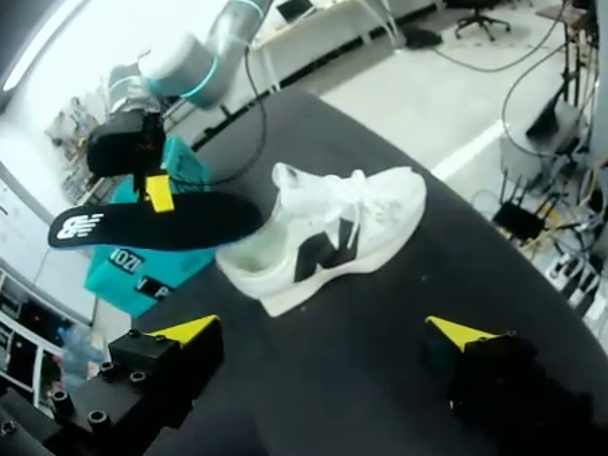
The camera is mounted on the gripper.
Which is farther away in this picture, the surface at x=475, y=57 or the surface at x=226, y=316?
the surface at x=475, y=57
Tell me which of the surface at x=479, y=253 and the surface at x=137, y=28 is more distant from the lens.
the surface at x=137, y=28
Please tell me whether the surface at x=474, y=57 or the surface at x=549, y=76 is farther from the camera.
the surface at x=474, y=57
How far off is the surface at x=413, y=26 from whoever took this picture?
roughly 2.76 m
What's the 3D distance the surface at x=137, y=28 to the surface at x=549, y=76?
roughly 3.79 m
